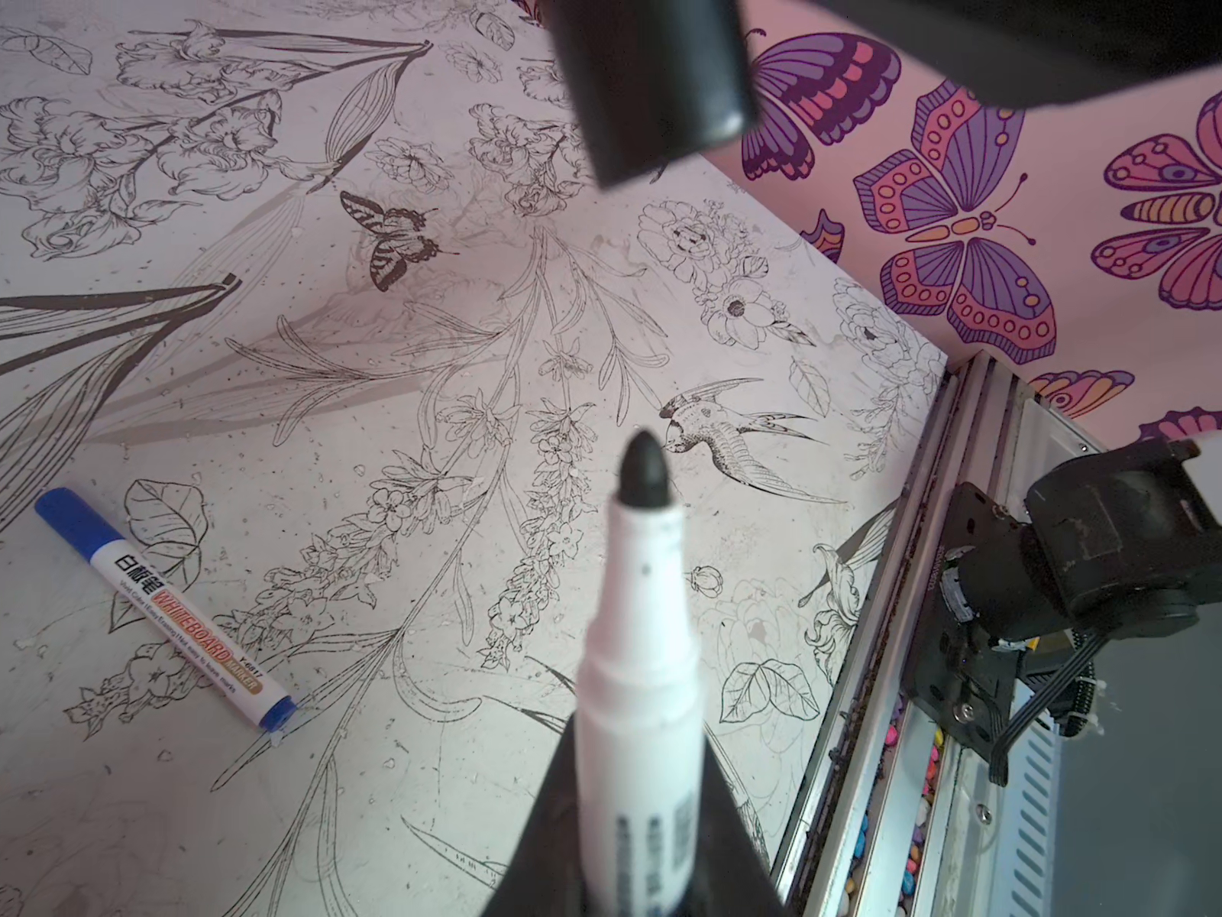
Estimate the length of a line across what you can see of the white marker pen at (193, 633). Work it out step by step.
Physical size ≈ 13.9 cm
Edges: (48, 492), (285, 723)
Apparent size = √((285 - 48)² + (723 - 492)²) = 331 px
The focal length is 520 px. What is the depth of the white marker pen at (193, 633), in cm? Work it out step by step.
Distance from the camera = focal length × physical size / apparent size = 520 × 13.9 / 331 = 21.8 cm
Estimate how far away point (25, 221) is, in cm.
28.3
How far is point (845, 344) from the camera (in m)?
0.494
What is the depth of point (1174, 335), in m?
0.479
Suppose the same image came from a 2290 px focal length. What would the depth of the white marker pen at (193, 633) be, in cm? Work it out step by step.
Distance from the camera = focal length × physical size / apparent size = 2290 × 13.9 / 331 = 96.2 cm
